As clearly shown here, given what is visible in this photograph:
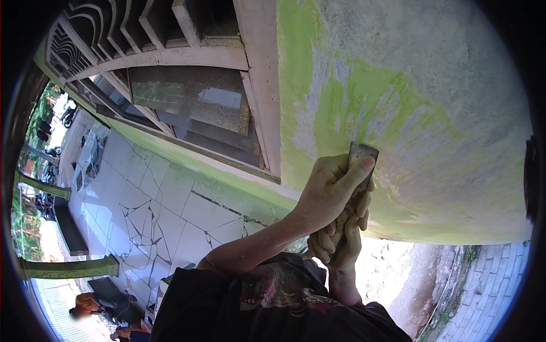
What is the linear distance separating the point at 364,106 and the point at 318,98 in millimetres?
45

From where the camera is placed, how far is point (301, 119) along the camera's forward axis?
19.8 centimetres

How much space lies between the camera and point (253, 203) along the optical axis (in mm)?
2035

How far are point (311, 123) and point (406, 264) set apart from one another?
3.097 metres

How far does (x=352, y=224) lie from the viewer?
8.04 inches

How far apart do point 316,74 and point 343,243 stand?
0.714 ft

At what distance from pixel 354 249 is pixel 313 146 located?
163mm

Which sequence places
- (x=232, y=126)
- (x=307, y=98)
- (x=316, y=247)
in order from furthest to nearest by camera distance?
1. (x=232, y=126)
2. (x=316, y=247)
3. (x=307, y=98)

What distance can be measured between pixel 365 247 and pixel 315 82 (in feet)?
7.852

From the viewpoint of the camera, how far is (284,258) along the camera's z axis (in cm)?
54.4

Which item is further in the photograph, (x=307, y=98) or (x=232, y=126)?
(x=232, y=126)

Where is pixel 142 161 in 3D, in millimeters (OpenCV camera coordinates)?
(-2148, -295, 2318)

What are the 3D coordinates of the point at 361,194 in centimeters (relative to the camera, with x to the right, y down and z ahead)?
(11.5, 1.9, 20.1)

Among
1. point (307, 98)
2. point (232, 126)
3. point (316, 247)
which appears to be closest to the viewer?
point (307, 98)

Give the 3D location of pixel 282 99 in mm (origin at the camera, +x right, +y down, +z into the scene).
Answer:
(12, -86, 175)

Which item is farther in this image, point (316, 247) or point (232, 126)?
point (232, 126)

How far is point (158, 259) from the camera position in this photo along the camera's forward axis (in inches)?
74.26

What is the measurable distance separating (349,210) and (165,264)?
2.531 m

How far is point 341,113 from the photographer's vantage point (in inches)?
6.11

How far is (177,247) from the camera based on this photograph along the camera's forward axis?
193.2 cm

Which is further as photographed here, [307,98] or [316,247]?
[316,247]

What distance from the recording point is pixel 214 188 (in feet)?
6.903

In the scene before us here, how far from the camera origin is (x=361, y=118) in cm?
14.8
